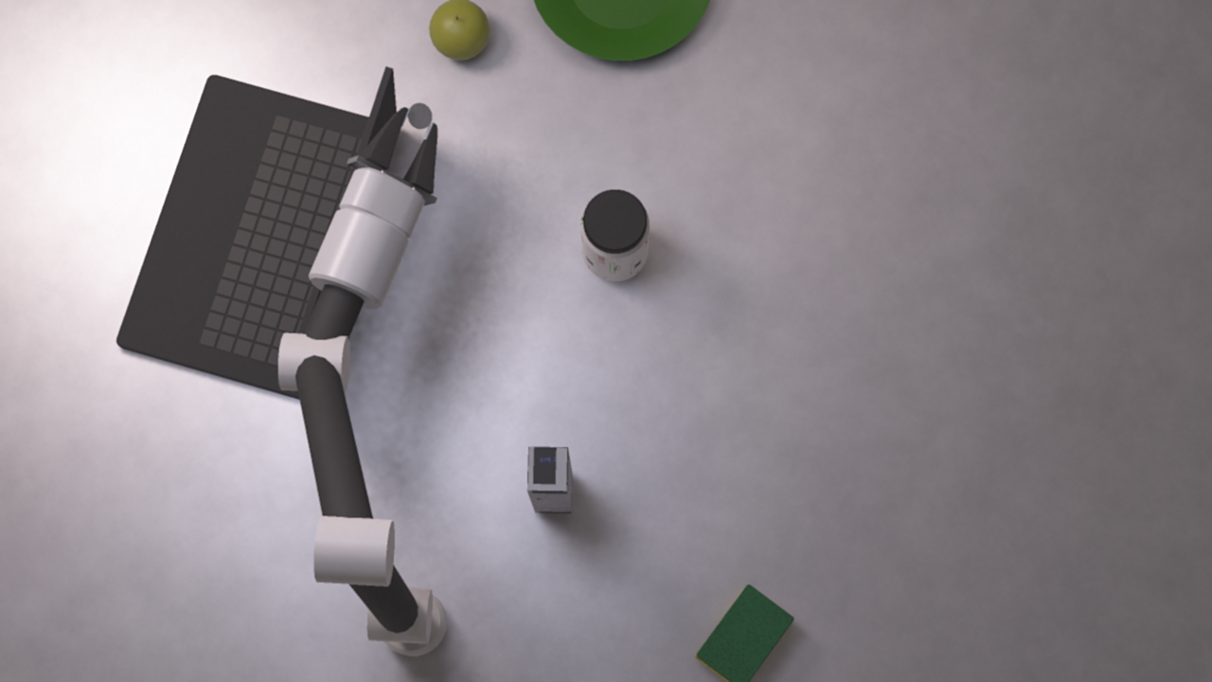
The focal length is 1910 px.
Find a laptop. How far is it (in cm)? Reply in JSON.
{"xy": [245, 228], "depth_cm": 205.0}
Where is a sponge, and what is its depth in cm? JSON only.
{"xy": [744, 637], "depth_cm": 193.4}
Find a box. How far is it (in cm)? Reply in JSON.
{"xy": [549, 479], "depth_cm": 182.3}
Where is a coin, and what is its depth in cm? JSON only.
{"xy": [419, 116], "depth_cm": 179.3}
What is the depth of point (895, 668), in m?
1.96
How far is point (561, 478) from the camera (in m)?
1.82
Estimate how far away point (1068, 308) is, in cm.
204.0
